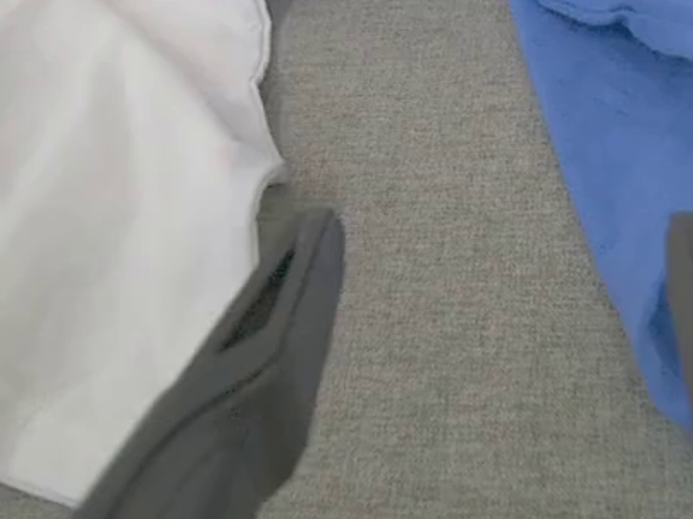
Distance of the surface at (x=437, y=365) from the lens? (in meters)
0.210

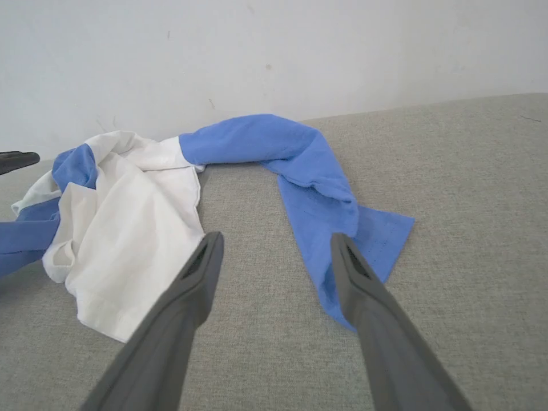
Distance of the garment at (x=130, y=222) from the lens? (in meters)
0.277

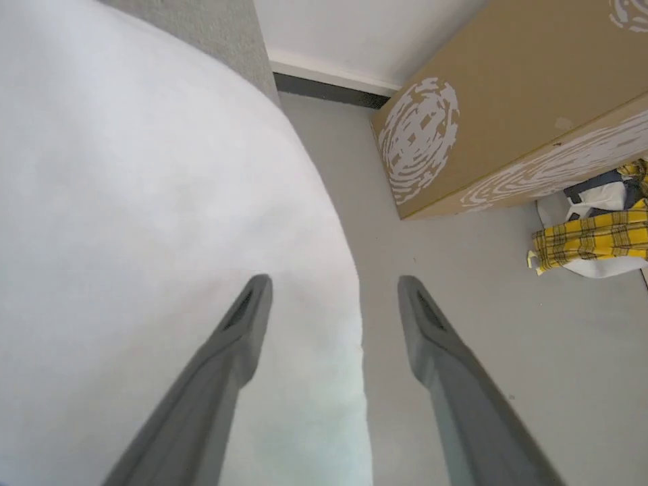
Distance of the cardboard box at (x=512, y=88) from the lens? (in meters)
0.506

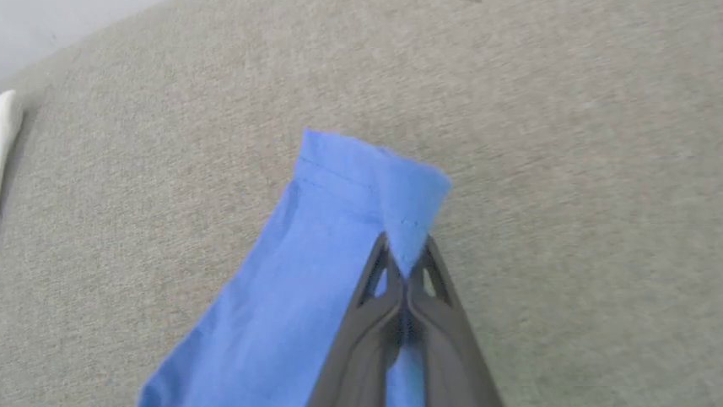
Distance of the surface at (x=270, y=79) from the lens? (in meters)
0.203

